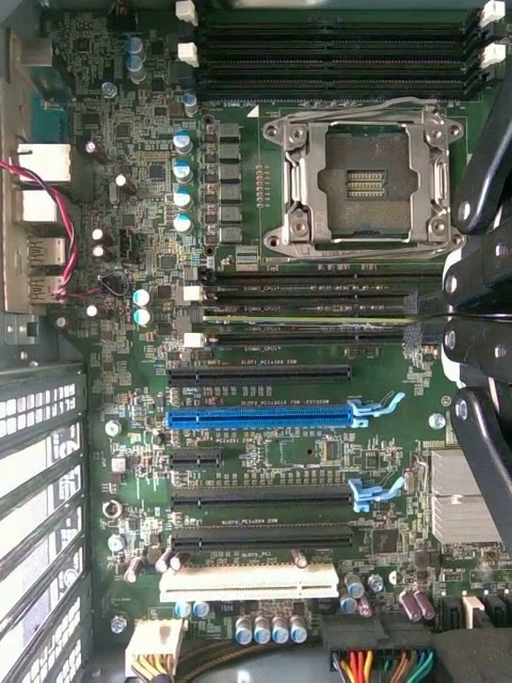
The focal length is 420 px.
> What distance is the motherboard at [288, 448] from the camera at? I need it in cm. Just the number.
21.7
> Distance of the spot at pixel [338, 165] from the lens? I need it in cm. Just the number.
21.4
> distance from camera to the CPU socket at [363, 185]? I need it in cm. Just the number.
21.5
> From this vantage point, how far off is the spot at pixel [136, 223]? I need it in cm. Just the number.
21.5
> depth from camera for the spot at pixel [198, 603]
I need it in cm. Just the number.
20.9
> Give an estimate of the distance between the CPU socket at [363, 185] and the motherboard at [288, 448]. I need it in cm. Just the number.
14.1
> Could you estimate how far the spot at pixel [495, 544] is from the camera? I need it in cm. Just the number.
21.9
